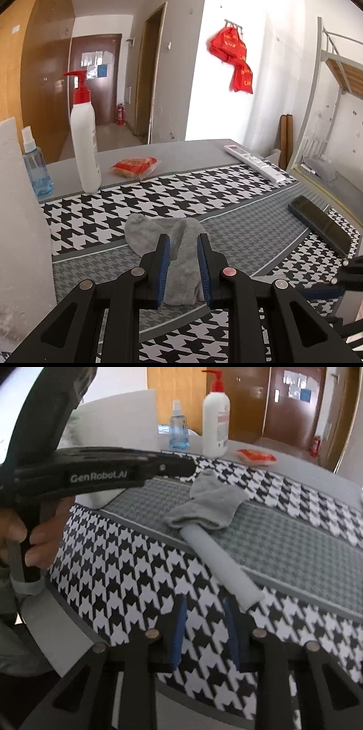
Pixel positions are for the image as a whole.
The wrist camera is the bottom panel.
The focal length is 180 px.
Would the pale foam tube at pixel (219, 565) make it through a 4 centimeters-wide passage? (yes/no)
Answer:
yes
